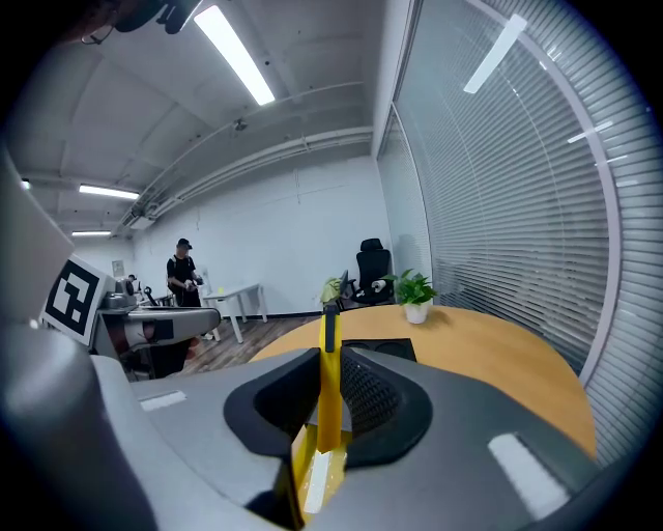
camera to point (449, 286) distance pls
Give it in meters.
=> 0.88 m.
Looking at this photo, is point (279, 258) or the office chair at (371, 272) farther from where the picture was taken?
=> Point (279, 258).
Which has the larger distance to the camera, point (291, 312) or point (374, 228)?
=> Point (291, 312).
